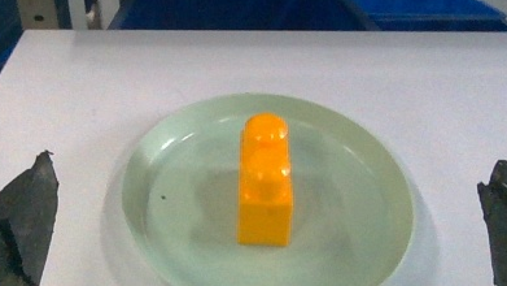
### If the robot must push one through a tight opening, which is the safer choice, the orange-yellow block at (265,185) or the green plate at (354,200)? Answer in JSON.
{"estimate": "the orange-yellow block"}

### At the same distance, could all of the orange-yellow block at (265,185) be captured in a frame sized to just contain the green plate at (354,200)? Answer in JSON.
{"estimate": "yes"}

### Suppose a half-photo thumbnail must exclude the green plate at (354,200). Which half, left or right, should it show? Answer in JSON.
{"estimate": "left"}

